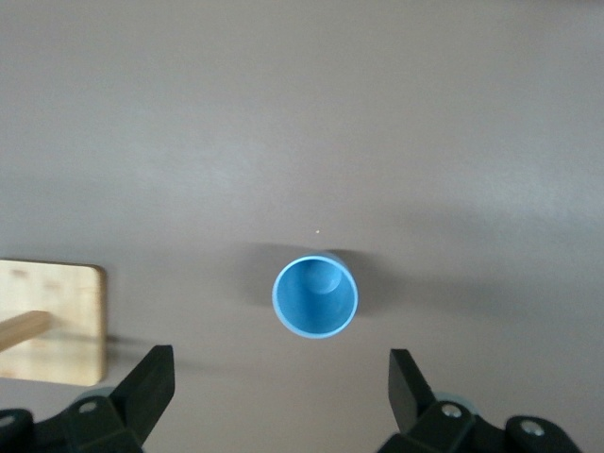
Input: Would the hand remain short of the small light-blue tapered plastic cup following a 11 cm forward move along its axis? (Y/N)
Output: Y
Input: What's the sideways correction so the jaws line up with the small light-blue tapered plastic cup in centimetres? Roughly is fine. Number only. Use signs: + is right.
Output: +2
